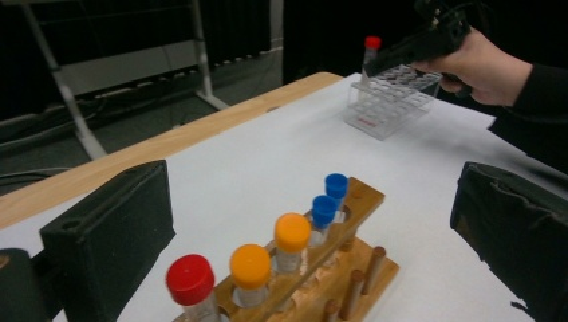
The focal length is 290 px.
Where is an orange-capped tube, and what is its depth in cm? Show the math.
Position in the image: (251, 258)
Edges: (232, 275), (269, 275)
Size in the image = 269 - 232 = 37 px
True size ≈ 1.8 cm
Depth = focal length · true size / size in the image = 290 · 1.8 / 37 = 14.1 cm
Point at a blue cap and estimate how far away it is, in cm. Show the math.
Position in the image: (324, 208)
Edges: (324, 195), (324, 227)
Size in the image = 227 - 195 = 32 px
True size ≈ 2.0 cm
Depth = focal length · true size / size in the image = 290 · 2.0 / 32 = 18.1 cm
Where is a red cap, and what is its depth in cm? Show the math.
Position in the image: (190, 278)
Edges: (179, 258), (200, 300)
Size in the image = √((200 - 179)² + (300 - 258)²) = 47 px
True size ≈ 2.1 cm
Depth = focal length · true size / size in the image = 290 · 2.1 / 47 = 13.0 cm
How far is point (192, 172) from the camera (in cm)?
39.8
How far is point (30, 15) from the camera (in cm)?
117.5
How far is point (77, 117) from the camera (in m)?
1.456
